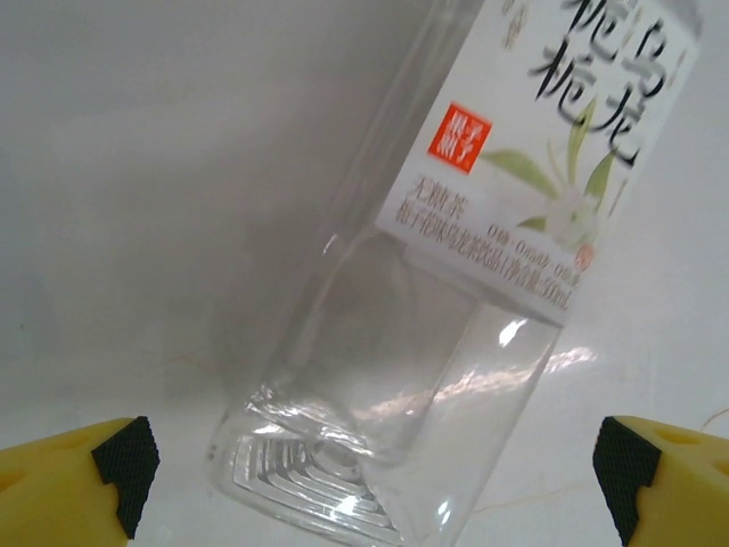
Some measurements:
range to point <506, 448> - 160 millimetres
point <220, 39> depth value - 135 millimetres
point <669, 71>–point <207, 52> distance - 127 millimetres
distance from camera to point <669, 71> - 111 millimetres
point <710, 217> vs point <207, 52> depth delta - 31 millimetres
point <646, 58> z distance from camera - 109 millimetres
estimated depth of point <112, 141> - 133 millimetres
